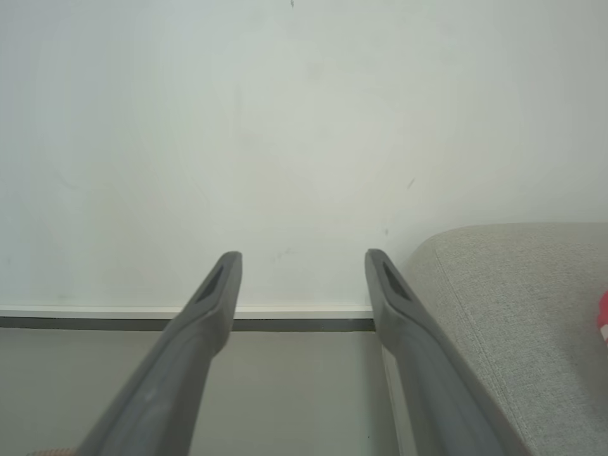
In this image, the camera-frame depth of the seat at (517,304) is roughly 26.5 centimetres.
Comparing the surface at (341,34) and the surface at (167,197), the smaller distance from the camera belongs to the surface at (341,34).
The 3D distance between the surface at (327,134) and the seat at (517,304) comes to 32.6 centimetres.
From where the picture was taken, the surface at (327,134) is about 46.3 centimetres away.
